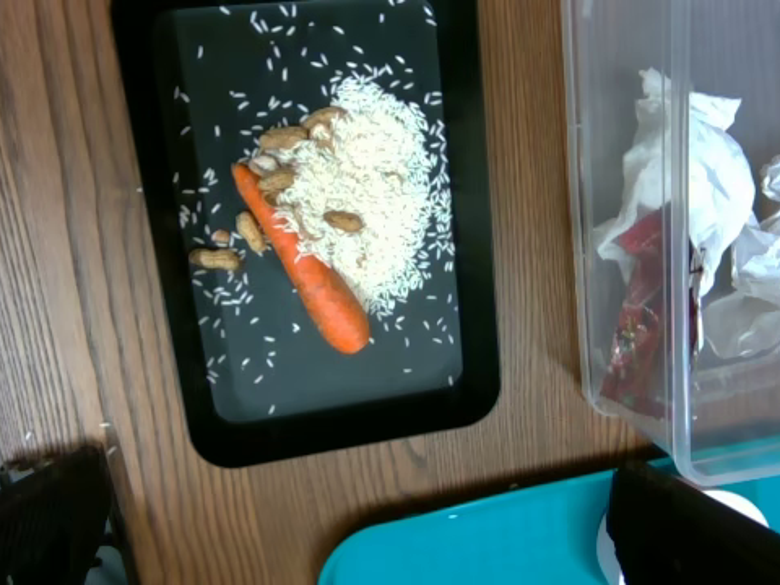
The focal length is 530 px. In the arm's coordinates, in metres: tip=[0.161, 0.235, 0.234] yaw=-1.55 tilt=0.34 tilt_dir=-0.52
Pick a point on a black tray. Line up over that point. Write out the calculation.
Black tray: pixel (332, 400)
Where the gripper would land: (289, 286)
Gap right in the image ≈ 0.026 m
Gap up in the image ≈ -0.077 m
Image right, in the arm's axes = (cos(yaw), sin(yaw)) = (cos(-1.55), sin(-1.55)) = (0.021, -1.000)
Image up, in the arm's axes = (-sin(yaw), cos(yaw)) = (1.000, 0.021)
Move = gap right × image right + gap up × image up = 0.026 × (0.021, -1.000) + (-0.077) × (1.000, 0.021) = (-0.076, -0.028) m
Goal = tip + move = (0.161, 0.235) + (-0.076, -0.028) = (0.085, 0.207) m
Length of the move = √((-0.076)² + (-0.028)²) = 0.081 m
Lined up before moving (within 0.02 m)? 0.081 ≥ 0.02, so no
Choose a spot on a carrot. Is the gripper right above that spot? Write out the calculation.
Carrot: pixel (335, 311)
Where the gripper would land: (289, 286)
Gap right in the image ≈ 0.026 m
Gap up in the image ≈ -0.012 m
Image right, in the arm's axes = (cos(yaw), sin(yaw)) = (cos(-1.55), sin(-1.55)) = (0.021, -1.000)
Image up, in the arm's axes = (-sin(yaw), cos(yaw)) = (1.000, 0.021)
Move = gap right × image right + gap up × image up = 0.026 × (0.021, -1.000) + (-0.012) × (1.000, 0.021) = (-0.011, -0.026) m
Goal = tip + move = (0.161, 0.235) + (-0.011, -0.026) = (0.150, 0.209) m
Length of the move = √((-0.011)² + (-0.026)²) = 0.028 m
Lined up (within 0.02 m)? 0.028 ≥ 0.02, so no
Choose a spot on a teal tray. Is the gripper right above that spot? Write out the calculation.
Teal tray: pixel (515, 537)
Where the gripper would land: (289, 286)
Gap right in the image ≈ 0.164 m
Gap up in the image ≈ -0.191 m
Image right, in the arm's axes = (cos(yaw), sin(yaw)) = (cos(-1.55), sin(-1.55)) = (0.021, -1.000)
Image up, in the arm's axes = (-sin(yaw), cos(yaw)) = (1.000, 0.021)
Move = gap right × image right + gap up × image up = 0.164 × (0.021, -1.000) + (-0.191) × (1.000, 0.021) = (-0.188, -0.168) m
Goal = tip + move = (0.161, 0.235) + (-0.188, -0.168) = (-0.027, 0.067) m
Length of the move = √((-0.188)² + (-0.168)²) = 0.252 m
Lined up (within 0.02 m)? 0.252 ≥ 0.02, so no
